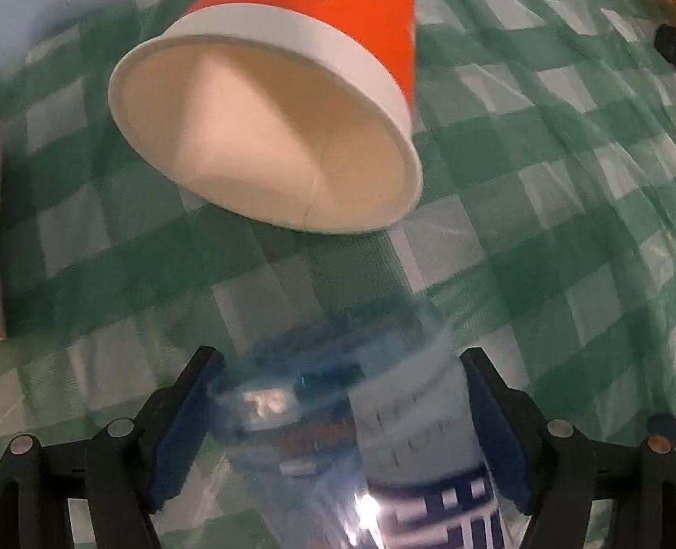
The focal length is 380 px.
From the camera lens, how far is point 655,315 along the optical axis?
15.9 cm

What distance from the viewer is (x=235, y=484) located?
12.9 cm

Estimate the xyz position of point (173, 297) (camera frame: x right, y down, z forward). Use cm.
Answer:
(-6.1, 0.9, 13.2)

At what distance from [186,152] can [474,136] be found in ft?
0.396

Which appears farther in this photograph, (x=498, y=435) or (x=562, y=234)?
(x=562, y=234)

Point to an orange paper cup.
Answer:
(280,107)

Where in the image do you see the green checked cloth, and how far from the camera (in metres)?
[557,181], 0.158 metres

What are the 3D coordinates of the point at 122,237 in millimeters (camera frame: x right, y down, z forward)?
(-85, -14, 131)

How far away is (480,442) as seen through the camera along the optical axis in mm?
82

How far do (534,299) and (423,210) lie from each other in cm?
6.4

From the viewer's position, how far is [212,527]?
126 mm

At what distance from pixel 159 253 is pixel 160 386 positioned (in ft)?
0.167

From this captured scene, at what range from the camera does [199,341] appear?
0.133m

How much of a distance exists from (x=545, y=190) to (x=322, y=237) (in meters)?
0.108

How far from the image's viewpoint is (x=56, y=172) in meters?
0.128

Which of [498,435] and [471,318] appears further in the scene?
[471,318]

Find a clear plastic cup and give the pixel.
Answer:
[372, 488]

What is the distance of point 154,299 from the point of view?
0.131 m

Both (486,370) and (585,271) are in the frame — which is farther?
(585,271)

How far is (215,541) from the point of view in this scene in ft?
0.411
